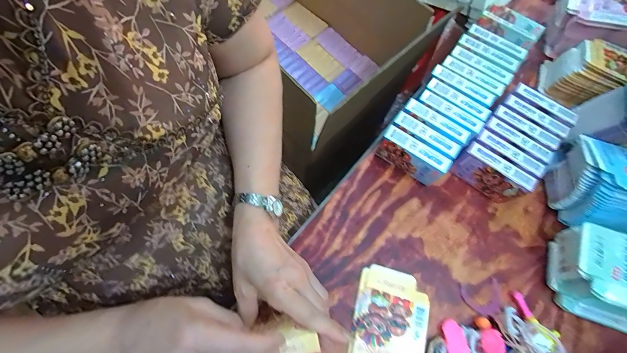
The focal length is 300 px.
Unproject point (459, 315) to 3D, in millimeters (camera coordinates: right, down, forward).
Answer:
(189, 181, 390)

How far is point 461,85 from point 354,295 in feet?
1.087

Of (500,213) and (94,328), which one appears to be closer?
(94,328)

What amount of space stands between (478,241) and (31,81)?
485 millimetres

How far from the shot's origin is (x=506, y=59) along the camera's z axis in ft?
1.474

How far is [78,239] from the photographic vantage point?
0.632 ft

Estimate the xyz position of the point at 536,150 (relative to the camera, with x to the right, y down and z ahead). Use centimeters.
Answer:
(29.6, -3.4, 39.8)

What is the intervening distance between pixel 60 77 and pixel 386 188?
38.0 centimetres

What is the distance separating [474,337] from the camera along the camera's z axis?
1.228 ft

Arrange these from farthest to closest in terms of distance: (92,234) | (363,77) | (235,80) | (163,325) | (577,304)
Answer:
(363,77)
(577,304)
(235,80)
(163,325)
(92,234)

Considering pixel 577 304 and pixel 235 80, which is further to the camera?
pixel 577 304

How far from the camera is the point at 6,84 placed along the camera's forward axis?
0.142m

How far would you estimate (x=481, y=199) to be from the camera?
443mm

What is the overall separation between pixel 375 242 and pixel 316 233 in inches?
3.28

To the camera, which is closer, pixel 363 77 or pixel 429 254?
pixel 429 254

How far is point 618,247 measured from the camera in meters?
0.359

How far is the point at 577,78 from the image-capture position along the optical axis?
457 mm

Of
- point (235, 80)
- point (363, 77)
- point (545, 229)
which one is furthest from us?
point (363, 77)

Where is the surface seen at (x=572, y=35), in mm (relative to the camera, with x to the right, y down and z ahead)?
(426, -233, 494)

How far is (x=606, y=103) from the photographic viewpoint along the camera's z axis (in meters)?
0.419

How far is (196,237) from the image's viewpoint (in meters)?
0.332

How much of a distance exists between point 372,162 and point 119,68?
1.162ft

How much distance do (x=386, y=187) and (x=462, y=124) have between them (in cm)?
13.3
